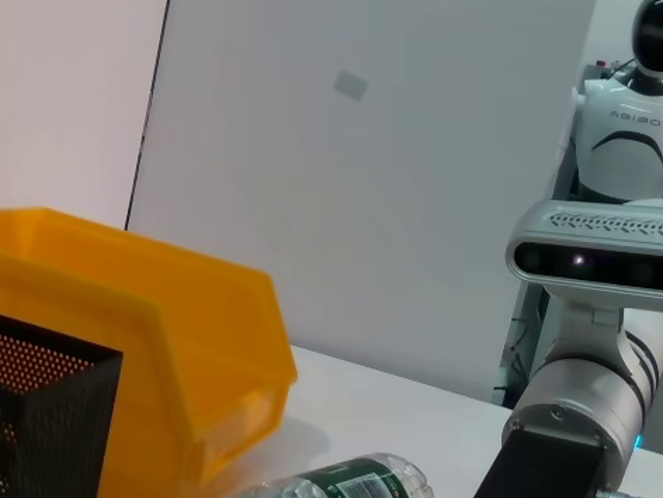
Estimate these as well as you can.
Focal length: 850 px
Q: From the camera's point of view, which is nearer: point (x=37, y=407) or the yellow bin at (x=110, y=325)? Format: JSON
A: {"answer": "point (x=37, y=407)"}
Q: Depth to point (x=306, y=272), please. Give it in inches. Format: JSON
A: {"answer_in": 33.4}
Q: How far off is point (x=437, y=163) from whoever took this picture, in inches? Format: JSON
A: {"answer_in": 31.9}
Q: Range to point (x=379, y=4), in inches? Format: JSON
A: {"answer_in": 31.7}
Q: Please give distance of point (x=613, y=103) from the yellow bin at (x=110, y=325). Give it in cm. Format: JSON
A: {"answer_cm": 201.6}
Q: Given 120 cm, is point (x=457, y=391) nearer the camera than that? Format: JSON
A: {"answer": true}
